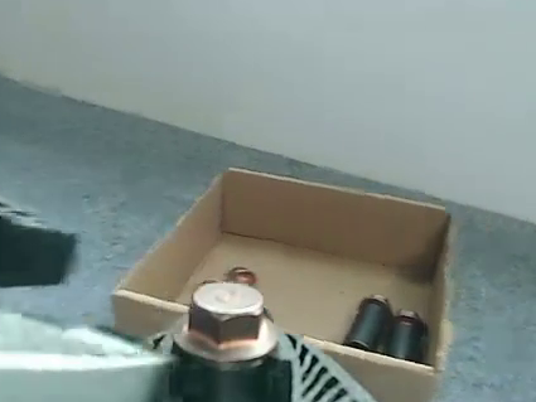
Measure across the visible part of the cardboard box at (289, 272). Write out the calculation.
True size ≈ 16.7 cm
Edge pixels: (171, 231), (452, 330)
Apparent size = √((452 − 171)² + (330 − 231)²) = 298 px
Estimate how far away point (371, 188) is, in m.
0.493
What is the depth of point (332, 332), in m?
0.334
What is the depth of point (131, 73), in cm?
59.0
